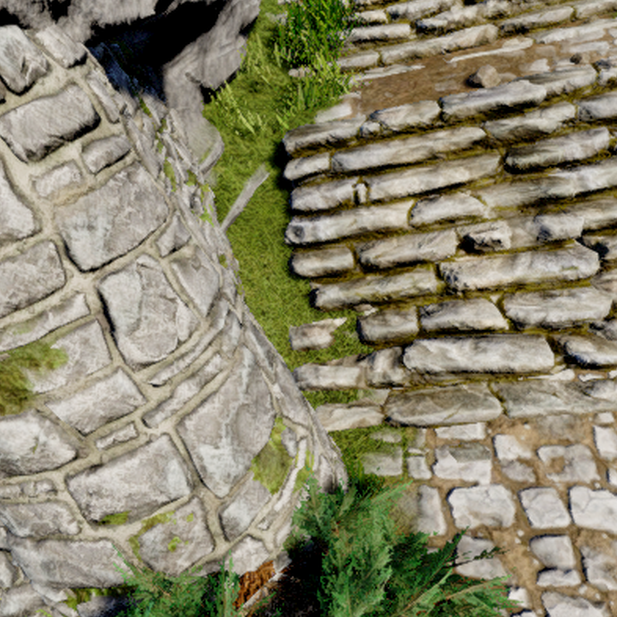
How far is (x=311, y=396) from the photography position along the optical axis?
14.3ft

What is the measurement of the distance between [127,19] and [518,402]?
376 centimetres

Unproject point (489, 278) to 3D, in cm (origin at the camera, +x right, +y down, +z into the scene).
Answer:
(152, -26, 430)

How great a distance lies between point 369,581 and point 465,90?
5.04 meters

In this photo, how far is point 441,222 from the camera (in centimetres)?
472

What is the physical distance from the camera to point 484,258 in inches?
179

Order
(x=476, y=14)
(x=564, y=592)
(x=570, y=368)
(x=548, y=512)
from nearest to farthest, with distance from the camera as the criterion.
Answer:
(x=564, y=592) → (x=548, y=512) → (x=570, y=368) → (x=476, y=14)

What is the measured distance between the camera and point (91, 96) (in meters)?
2.35

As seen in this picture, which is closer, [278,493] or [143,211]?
[143,211]

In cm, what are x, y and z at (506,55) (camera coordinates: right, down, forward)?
(228, -294, 579)

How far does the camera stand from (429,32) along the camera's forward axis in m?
6.31

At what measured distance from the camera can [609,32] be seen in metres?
5.69

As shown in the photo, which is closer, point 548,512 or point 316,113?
point 548,512

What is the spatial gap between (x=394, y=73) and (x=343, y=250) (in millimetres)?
2737

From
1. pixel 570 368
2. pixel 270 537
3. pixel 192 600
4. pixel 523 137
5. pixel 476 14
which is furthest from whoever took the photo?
pixel 476 14

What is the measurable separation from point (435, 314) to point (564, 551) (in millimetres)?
1883

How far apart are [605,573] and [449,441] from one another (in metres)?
1.21

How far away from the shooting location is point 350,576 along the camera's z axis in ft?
8.23

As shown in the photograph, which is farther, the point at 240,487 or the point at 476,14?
the point at 476,14

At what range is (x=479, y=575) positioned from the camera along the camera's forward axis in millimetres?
3247

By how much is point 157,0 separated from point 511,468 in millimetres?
4010

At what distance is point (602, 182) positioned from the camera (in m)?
4.52

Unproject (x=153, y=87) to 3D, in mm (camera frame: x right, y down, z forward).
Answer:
(-1490, -2121, 4666)
